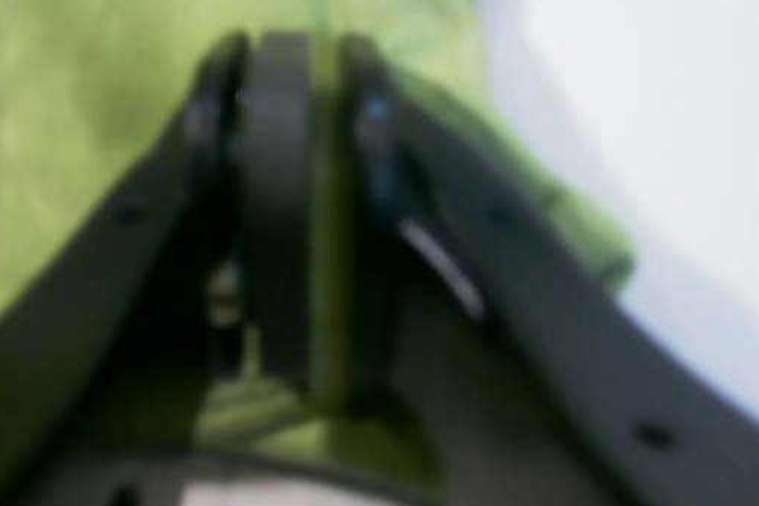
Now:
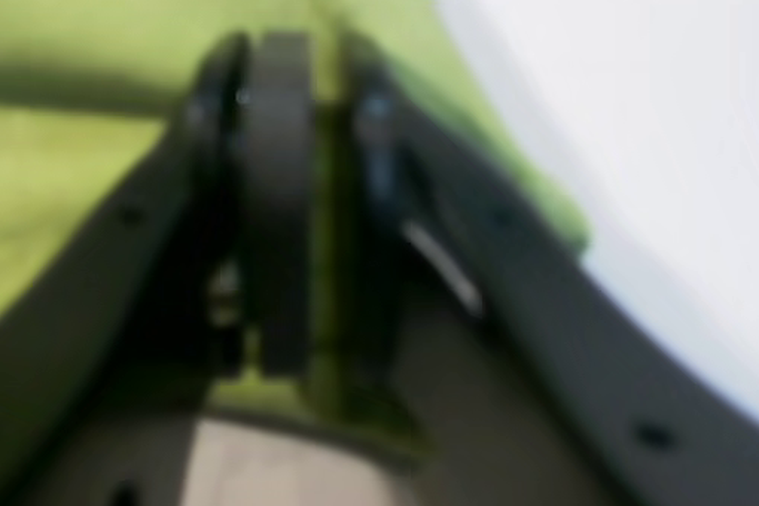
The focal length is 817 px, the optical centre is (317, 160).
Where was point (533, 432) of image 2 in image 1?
on the gripper
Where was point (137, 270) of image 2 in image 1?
on the gripper
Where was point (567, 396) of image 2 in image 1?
on the gripper
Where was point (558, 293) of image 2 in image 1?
on the gripper
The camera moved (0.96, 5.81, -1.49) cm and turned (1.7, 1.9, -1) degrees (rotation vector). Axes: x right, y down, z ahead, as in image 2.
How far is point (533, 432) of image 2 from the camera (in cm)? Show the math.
In image 1: it moves with the camera, so can't triangulate
Depth by eye ~ 6.5 cm
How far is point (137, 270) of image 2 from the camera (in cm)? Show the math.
In image 1: it moves with the camera, so can't triangulate
Depth by eye ~ 7.7 cm
